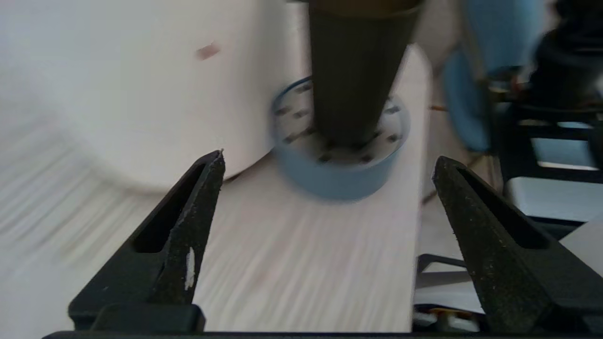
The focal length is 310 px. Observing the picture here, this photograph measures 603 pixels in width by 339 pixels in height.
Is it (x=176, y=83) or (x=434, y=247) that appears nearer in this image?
(x=176, y=83)

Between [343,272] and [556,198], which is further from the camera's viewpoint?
[556,198]

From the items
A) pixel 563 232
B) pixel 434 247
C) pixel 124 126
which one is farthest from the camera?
pixel 434 247

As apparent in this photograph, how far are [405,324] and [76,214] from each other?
28.9 centimetres

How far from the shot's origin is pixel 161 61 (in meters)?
0.177

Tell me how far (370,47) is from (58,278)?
0.283 m

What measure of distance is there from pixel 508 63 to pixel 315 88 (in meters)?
0.574

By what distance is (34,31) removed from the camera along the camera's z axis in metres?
0.166

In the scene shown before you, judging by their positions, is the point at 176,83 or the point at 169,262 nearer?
the point at 169,262

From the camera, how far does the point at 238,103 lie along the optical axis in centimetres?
22.7

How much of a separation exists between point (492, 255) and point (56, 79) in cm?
24.7

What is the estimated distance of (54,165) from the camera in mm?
303

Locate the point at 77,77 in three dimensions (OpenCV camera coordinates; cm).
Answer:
(-13.8, -5.9, 18.7)

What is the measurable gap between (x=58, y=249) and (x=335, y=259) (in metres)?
0.229

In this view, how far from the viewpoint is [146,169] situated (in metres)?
0.253

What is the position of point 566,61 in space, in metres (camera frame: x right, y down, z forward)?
(0.312, -0.131, 0.360)

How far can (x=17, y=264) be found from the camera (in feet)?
0.800

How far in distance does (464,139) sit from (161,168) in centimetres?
88.1

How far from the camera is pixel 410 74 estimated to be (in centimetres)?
40.7

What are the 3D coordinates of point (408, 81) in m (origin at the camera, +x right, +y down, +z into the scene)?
(0.138, -0.119, 0.399)

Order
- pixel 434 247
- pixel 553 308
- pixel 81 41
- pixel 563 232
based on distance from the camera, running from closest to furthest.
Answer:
pixel 553 308 → pixel 81 41 → pixel 563 232 → pixel 434 247

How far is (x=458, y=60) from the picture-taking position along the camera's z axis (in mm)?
886

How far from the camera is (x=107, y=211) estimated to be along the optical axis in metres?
0.273
